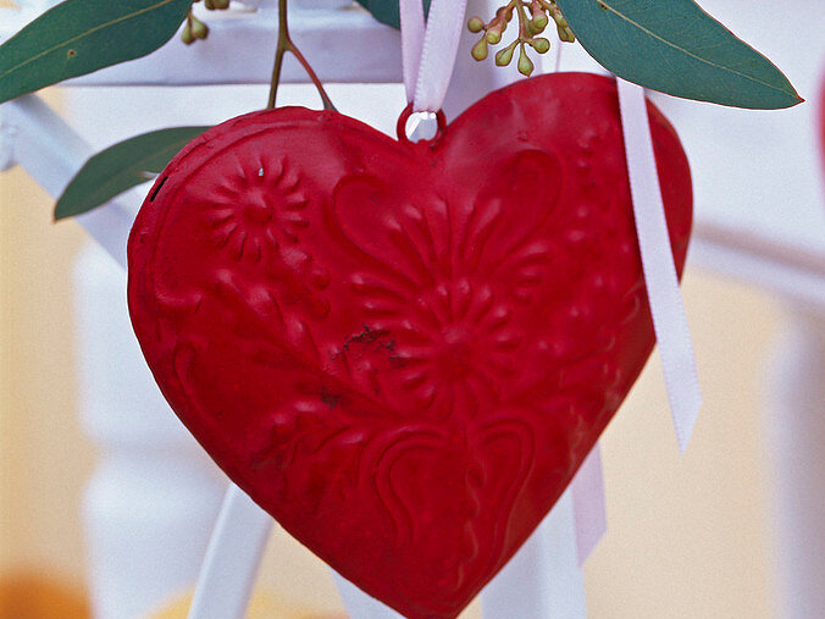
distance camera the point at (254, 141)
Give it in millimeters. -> 551 millimeters
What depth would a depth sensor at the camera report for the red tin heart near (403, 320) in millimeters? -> 559 millimeters
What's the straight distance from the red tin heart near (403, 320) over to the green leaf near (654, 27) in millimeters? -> 93 millimeters
